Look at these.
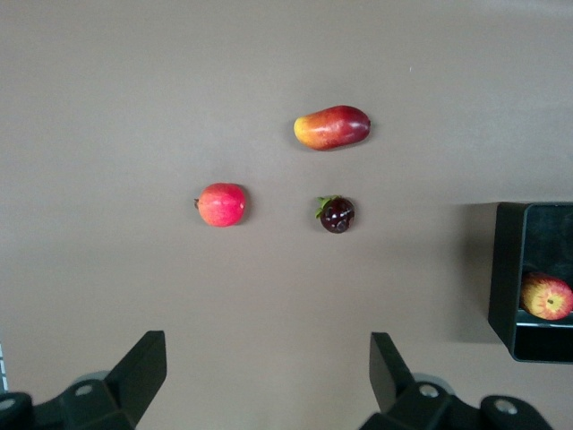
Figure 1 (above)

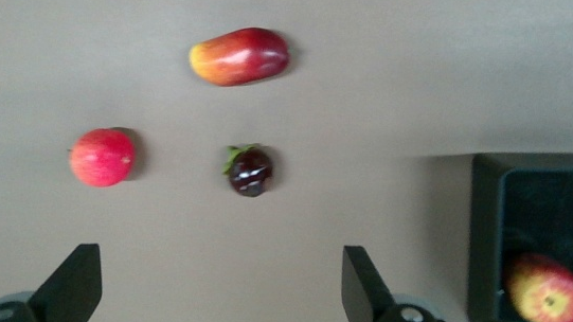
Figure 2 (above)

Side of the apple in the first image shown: right.
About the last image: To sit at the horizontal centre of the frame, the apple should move left.
